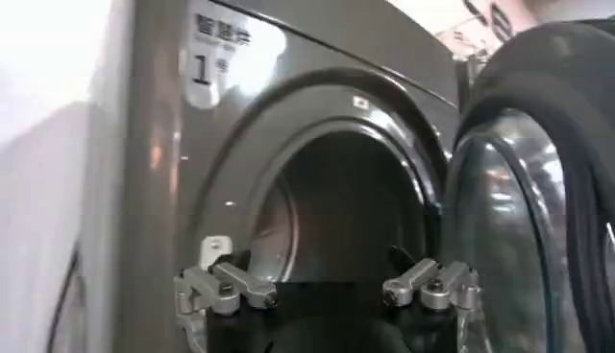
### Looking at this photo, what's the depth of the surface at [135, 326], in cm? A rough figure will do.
I'd say 30 centimeters.

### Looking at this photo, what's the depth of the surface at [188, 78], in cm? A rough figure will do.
I'd say 33 centimeters.

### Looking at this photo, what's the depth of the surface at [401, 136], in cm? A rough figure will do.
I'd say 59 centimeters.

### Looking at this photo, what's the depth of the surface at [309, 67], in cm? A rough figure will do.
I'd say 43 centimeters.

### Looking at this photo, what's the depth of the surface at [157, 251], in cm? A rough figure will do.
I'd say 30 centimeters.

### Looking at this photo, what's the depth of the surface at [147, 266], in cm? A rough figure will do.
I'd say 30 centimeters.

